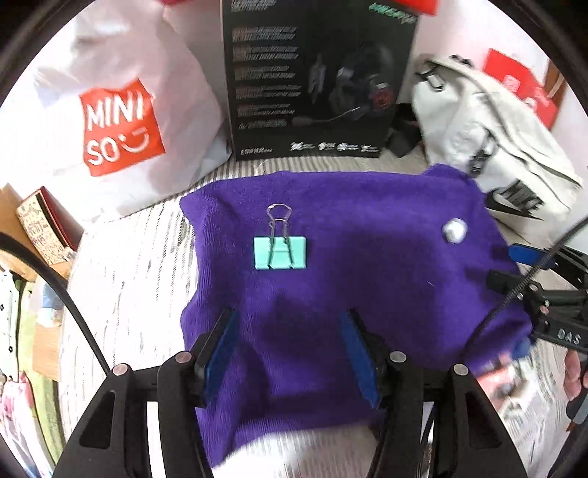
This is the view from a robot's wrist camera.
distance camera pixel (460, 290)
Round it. 18 cm
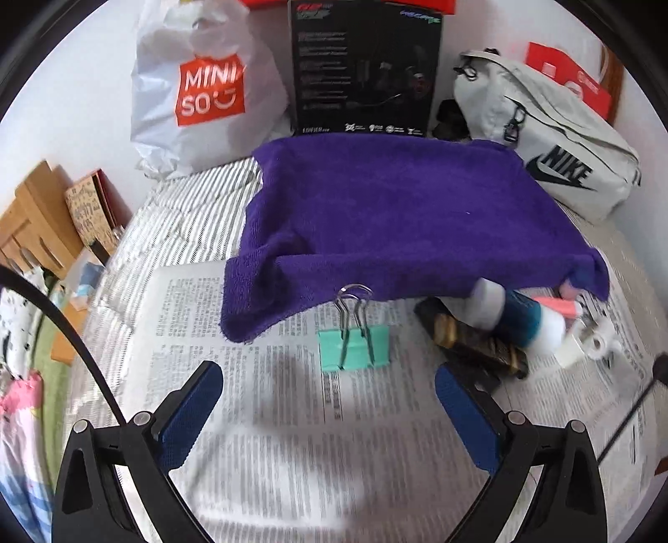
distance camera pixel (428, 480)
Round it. 11 cm
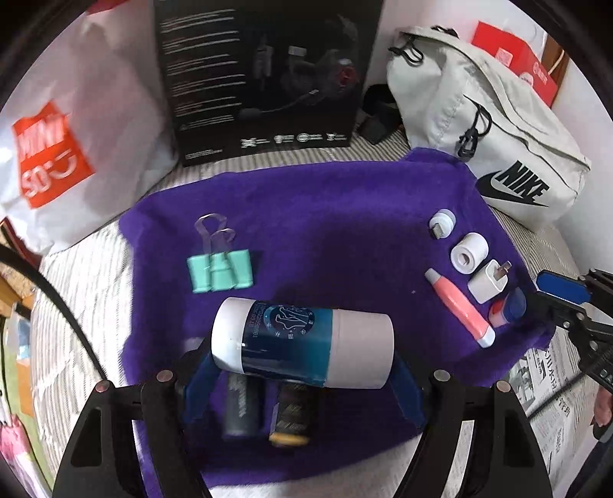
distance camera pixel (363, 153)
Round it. 27 cm
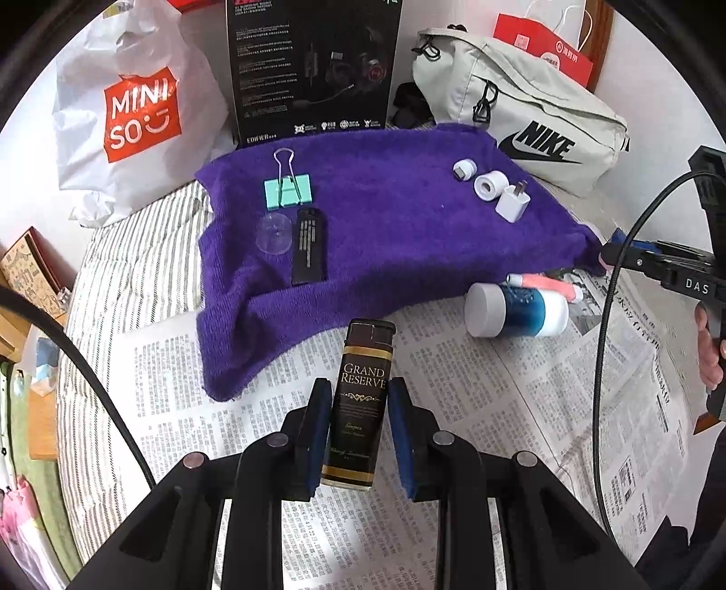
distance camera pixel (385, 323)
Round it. 13 cm
